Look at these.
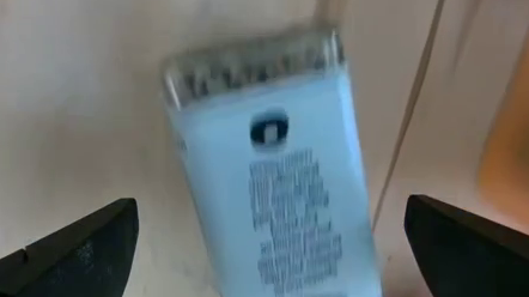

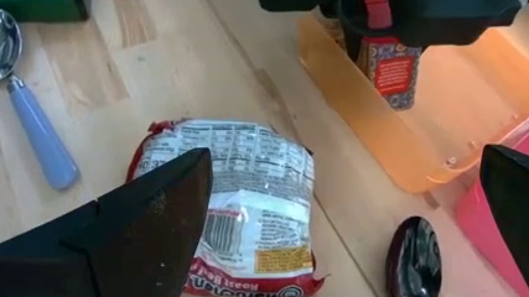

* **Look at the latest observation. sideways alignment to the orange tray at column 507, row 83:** 18 cm right
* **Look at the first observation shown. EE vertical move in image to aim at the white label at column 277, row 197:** up
